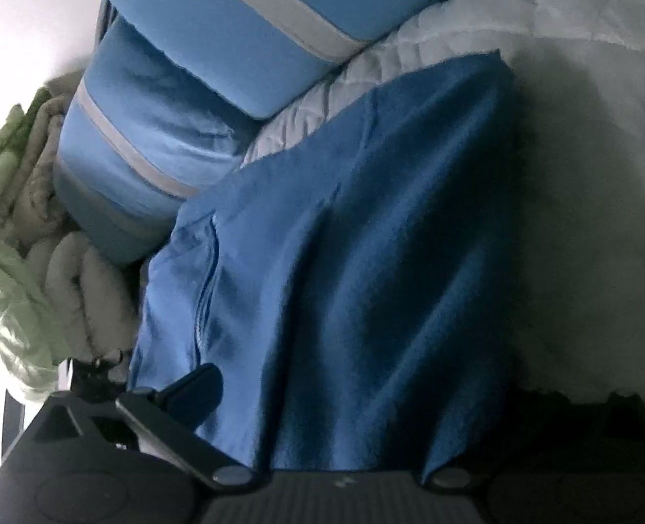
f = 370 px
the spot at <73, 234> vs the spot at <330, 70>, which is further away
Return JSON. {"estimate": "spot at <73, 234>"}
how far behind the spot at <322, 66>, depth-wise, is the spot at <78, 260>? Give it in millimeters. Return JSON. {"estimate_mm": 432}
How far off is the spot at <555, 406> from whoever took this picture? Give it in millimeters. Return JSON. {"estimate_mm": 74}
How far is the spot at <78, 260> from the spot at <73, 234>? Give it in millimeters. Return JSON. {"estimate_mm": 77}
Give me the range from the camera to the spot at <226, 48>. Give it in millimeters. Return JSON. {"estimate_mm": 350}
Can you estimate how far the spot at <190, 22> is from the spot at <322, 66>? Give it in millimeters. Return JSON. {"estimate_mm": 160}
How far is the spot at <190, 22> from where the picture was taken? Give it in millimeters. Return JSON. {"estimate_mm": 331}
